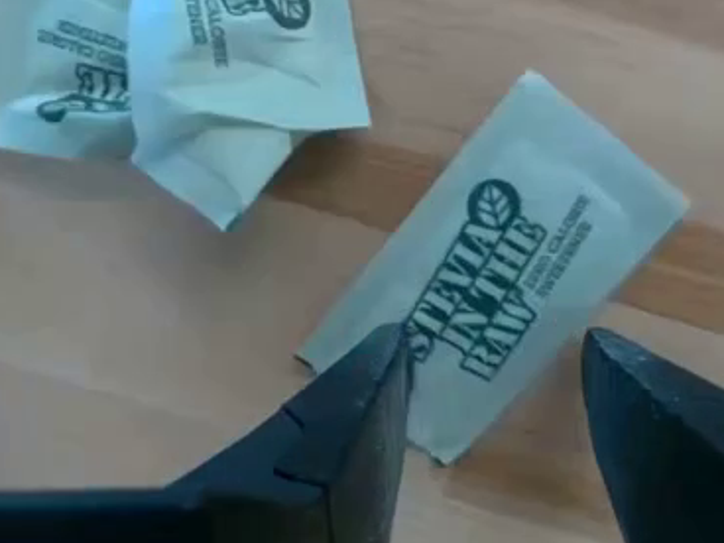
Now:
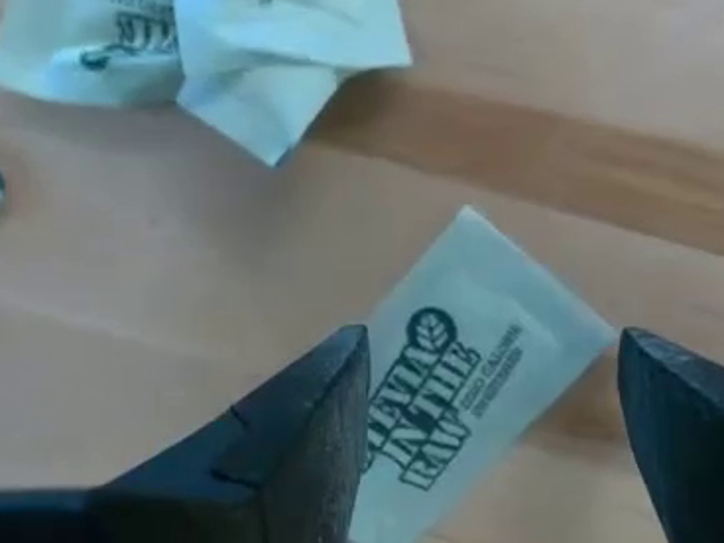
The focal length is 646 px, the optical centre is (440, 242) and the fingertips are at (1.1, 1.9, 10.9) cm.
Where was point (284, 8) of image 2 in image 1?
[240, 69]
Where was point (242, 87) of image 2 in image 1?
[195, 149]
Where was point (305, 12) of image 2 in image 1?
[262, 73]
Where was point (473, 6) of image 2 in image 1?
[438, 67]
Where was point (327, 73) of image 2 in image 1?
[282, 136]
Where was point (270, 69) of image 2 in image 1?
[224, 132]
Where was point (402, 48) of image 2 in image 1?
[362, 109]
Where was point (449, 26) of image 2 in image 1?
[413, 85]
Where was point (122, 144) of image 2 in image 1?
[81, 195]
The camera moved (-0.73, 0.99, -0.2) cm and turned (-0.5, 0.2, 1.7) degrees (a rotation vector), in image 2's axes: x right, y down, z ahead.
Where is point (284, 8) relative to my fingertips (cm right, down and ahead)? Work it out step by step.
Same point in image 1: (240, 69)
Lens distortion: small
With the camera's turn undone = (240, 69) rotated by (0.5, -0.2, -1.7) degrees = (232, 69)
Parallax in y = 69 - 8 = 61 px
Pixels from centre = 69 - 242 = -173 px
Depth = (focal length * move down - pixels from centre * move ahead) / parallax = (646 * 0.99 - (-173) * (-0.2)) / 61 = (639.54 - 34.6) / 61 = 604.94 / 61 = 9.9 cm
Right of the camera = (x - centre x) * depth / focal length = (284 - 440) * 9.9 / 646 = -2.4 cm
Down from the camera = (y - centre y) * depth / focal length = (8 - 242) * 9.9 / 646 = -3.6 cm
From the fingertips = (right, down, depth) - fingertips = (-2.4, -3.6, 9.9) - (1.1, 1.9, 10.9) = (-3.5, -5.5, -1.0) cm
Between the fingers? no
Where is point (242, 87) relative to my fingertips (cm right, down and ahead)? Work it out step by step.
Same point in image 1: (195, 149)
Lens distortion: small
With the camera's turn undone = (195, 149) rotated by (0.5, -0.2, -1.7) degrees = (189, 150)
Parallax in y = 150 - 87 = 63 px
Pixels from centre = 150 - 242 = -92 px
Depth = (focal length * move down - pixels from centre * move ahead) / parallax = (646 * 0.99 - (-92) * (-0.2)) / 63 = (639.54 - 18.4) / 63 = 621.14 / 63 = 9.9 cm
Right of the camera = (x - centre x) * depth / focal length = (242 - 440) * 9.9 / 646 = -3.0 cm
Down from the camera = (y - centre y) * depth / focal length = (87 - 242) * 9.9 / 646 = -2.4 cm
From the fingertips = (right, down, depth) - fingertips = (-3.0, -2.4, 9.9) - (1.1, 1.9, 10.9) = (-4.1, -4.3, -1.0) cm
Between the fingers? no
